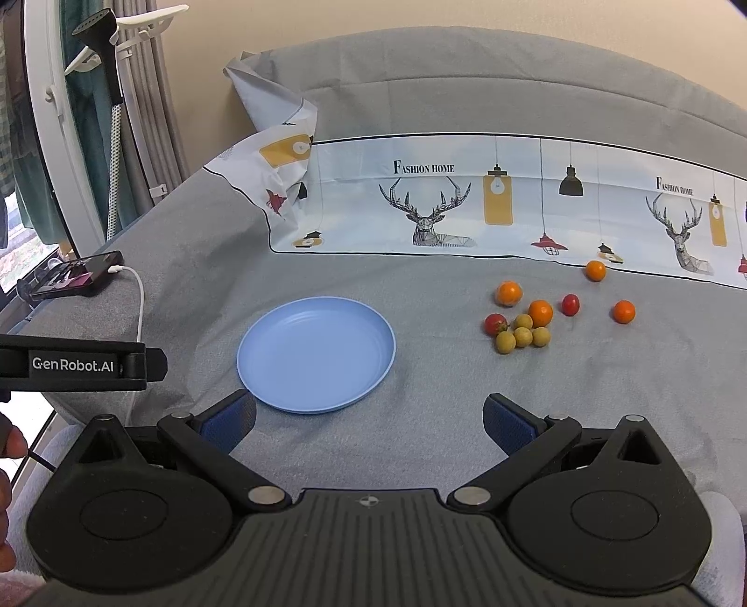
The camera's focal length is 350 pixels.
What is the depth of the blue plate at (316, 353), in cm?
43.2
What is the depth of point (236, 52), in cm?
71.8
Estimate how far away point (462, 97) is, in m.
0.585
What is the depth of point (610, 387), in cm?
34.8
